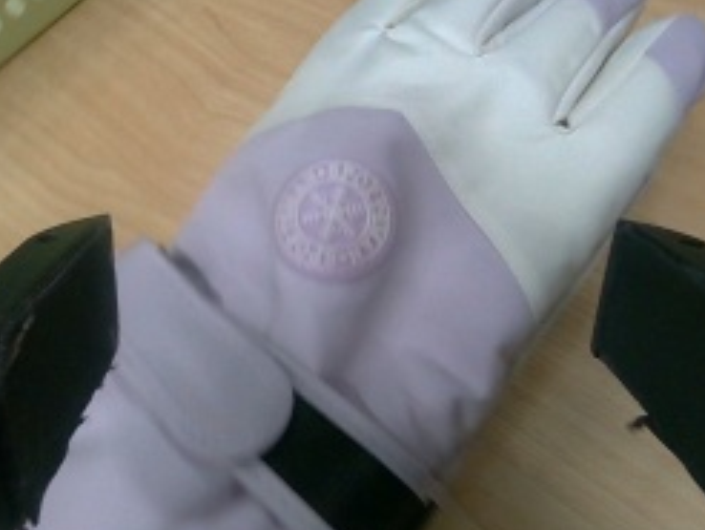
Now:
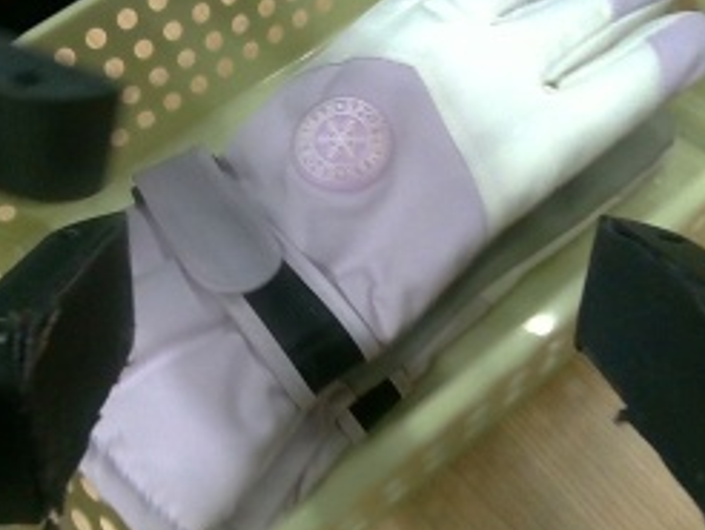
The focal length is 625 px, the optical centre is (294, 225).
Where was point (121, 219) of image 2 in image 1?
on the gripper
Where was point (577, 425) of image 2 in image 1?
[53, 51]
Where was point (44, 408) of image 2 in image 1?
on the gripper
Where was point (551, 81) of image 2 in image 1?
moved
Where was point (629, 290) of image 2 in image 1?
on the gripper
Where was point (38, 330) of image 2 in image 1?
on the gripper
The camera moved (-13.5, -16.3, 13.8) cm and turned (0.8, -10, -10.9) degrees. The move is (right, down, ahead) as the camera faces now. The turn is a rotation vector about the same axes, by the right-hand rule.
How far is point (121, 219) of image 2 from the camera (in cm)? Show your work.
In image 1: it moves with the camera, so can't triangulate
Depth ≈ 9.2 cm
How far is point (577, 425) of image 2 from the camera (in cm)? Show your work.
In image 1: (53, 51)
Lens distortion: small
With the camera's turn undone = (53, 51) rotated by (-0.8, 10, 10.9) degrees = (205, 38)
Disparity in y = 38 - 425 = -387 px
Pixels from centre = 38 - 225 = -187 px
Depth = (focal length * move down - pixels from centre * move ahead) / disparity = (625 * (-16.3) - (-187) * 13.8) / (-387) = (-10187.5 - (-2580.6)) / (-387) = -7606.9 / (-387) = 19.7 cm
